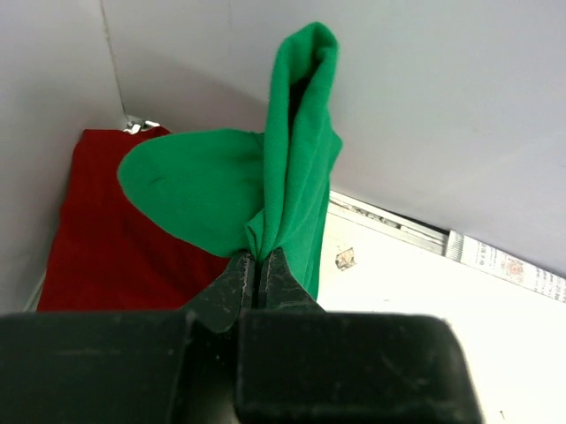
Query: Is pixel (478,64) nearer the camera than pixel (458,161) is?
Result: Yes.
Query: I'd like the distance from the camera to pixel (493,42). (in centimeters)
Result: Roughly 22.3 cm.
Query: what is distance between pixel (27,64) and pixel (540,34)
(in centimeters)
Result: Roughly 31.8 cm.
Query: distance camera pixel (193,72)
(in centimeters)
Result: Roughly 31.2 cm.
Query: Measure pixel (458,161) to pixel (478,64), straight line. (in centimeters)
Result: Roughly 12.3 cm.
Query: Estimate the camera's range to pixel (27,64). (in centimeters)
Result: Roughly 21.5 cm.
